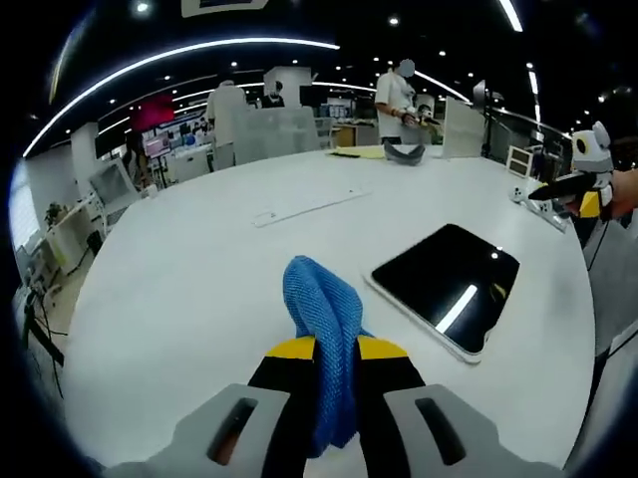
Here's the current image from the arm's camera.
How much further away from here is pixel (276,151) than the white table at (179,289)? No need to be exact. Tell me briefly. It's 708mm deeper.
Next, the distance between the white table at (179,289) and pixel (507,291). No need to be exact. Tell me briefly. Roughly 448mm in a straight line.
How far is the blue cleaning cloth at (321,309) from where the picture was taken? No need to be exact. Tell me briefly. Depth: 116mm.
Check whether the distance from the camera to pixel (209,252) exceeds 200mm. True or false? true
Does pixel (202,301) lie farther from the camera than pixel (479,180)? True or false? false
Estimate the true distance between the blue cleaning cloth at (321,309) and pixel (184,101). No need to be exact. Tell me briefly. They're about 7228mm apart.
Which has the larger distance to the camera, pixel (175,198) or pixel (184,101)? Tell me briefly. The farther one is pixel (184,101).
